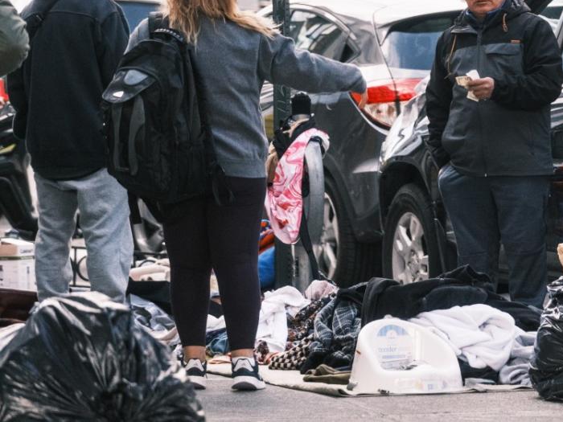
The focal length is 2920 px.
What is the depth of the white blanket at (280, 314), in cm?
1302.9
